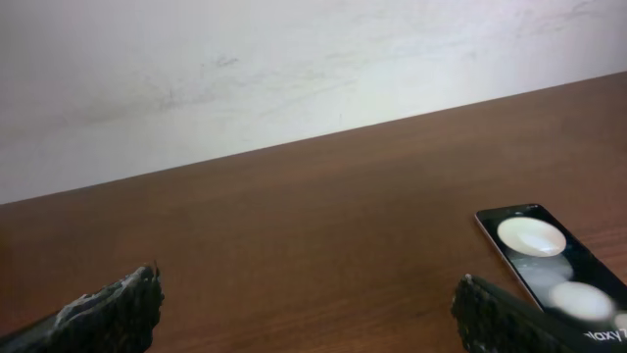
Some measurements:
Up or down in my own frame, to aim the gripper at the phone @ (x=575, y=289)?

down

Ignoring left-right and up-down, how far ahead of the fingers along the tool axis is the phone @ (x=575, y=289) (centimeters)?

about 12.0 centimeters

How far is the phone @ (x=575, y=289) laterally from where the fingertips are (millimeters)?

213 millimeters right

